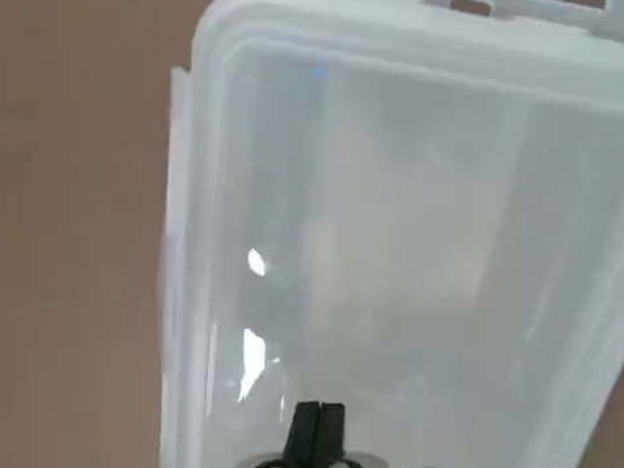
Query: How much distance lies between pixel column 258, row 9 and pixel column 415, row 163, point to point, in cm? Number only.
Result: 13.6
Query: So how far away from us is pixel column 258, row 9 in this picture, in cm? Number only.
Result: 13.9
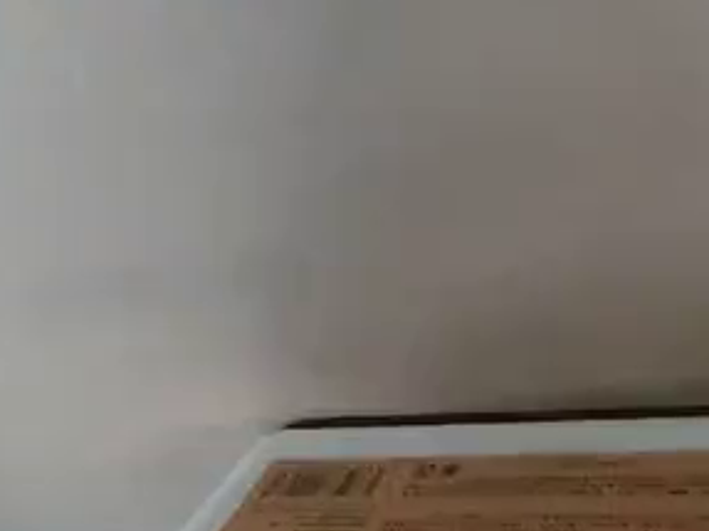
Query: How much distance lies between pixel column 8, row 179 and pixel column 621, row 16, point to point, in cm? Number only.
Result: 17.3
Query: So how far away from us is pixel column 445, row 487 in this picture, in cm? Number only.
Result: 22.3
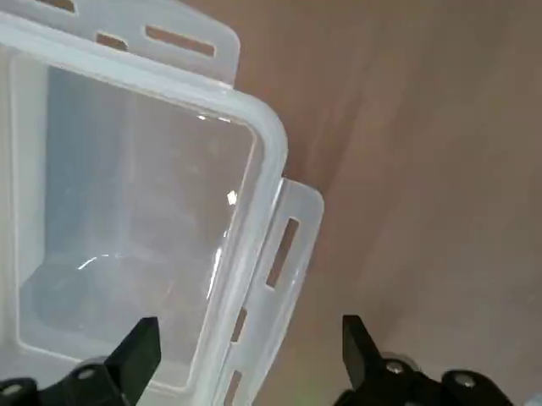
Query: How much distance lies between pixel column 282, row 112 and pixel column 420, row 35, point to point, in cm? Number only.
Result: 10.9
Query: So how far away from us is pixel column 282, row 112 in this picture, in cm? Number only.
Result: 24.6
